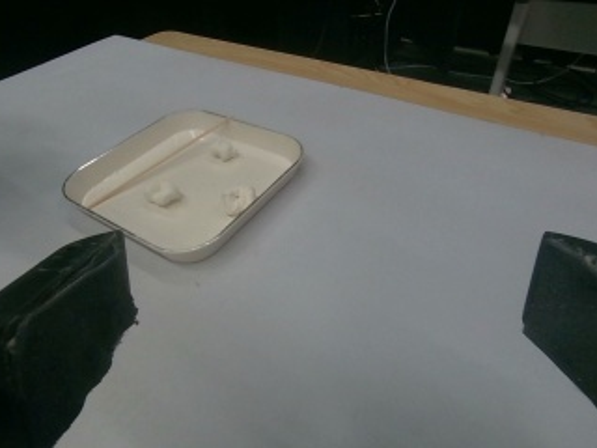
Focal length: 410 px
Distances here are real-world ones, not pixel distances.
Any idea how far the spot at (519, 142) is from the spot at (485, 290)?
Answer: about 17.3 cm
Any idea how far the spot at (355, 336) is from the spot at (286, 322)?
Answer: about 3.9 cm
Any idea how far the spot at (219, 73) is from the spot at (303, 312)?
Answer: about 35.7 cm
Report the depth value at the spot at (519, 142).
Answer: about 35.0 cm
